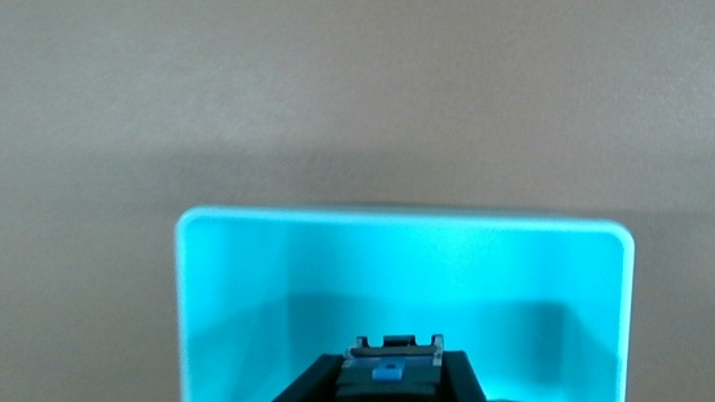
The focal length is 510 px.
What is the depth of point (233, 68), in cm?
22.8
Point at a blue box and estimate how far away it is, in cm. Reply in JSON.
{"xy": [523, 292], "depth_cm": 22.0}
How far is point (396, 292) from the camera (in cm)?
22.7
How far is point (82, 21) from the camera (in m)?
0.235
